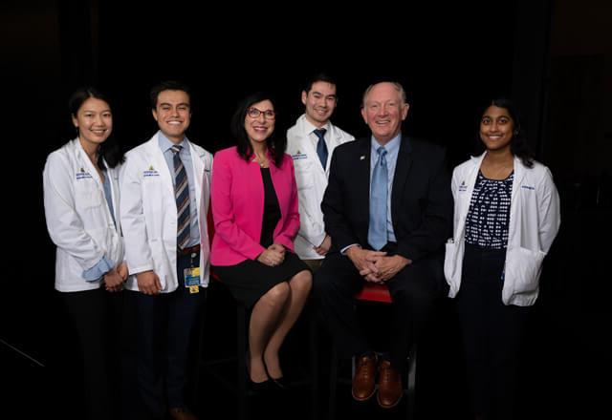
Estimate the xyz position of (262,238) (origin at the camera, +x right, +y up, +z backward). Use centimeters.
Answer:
(-20, -13, -248)

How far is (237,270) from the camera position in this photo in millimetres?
2387

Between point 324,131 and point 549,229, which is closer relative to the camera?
point 549,229

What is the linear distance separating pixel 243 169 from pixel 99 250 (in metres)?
0.70

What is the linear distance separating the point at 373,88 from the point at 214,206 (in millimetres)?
897

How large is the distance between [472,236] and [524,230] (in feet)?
0.70

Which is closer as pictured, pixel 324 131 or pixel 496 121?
pixel 496 121

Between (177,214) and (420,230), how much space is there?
1.07 meters

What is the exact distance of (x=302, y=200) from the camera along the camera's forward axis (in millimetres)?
2943

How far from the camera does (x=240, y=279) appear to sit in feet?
7.77

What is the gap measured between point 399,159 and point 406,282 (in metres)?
0.56

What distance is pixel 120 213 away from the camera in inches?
91.6

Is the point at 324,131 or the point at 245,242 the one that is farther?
the point at 324,131

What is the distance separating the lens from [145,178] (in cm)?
237

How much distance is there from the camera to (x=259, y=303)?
7.63ft

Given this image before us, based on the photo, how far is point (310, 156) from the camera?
294 centimetres

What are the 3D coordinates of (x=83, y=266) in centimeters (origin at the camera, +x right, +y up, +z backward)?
(-91, -23, -220)

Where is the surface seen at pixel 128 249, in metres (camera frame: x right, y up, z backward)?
(-0.76, -0.17, -2.32)

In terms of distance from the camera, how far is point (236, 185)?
94.7 inches

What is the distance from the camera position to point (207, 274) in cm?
249

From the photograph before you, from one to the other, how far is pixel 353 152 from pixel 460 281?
2.50ft
